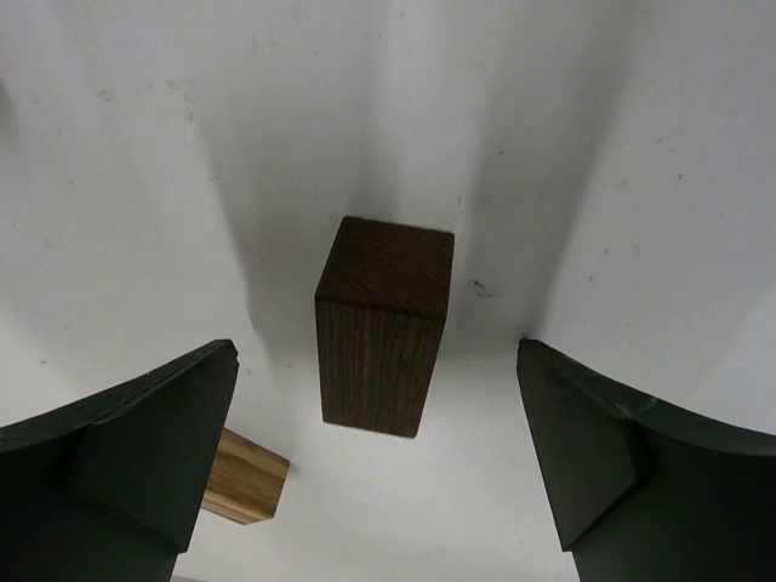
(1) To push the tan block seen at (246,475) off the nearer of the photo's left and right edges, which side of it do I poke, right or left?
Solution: right
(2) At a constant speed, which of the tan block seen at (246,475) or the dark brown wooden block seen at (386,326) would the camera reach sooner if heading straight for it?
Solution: the dark brown wooden block
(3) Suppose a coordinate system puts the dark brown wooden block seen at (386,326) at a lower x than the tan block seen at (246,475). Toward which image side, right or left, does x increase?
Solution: left
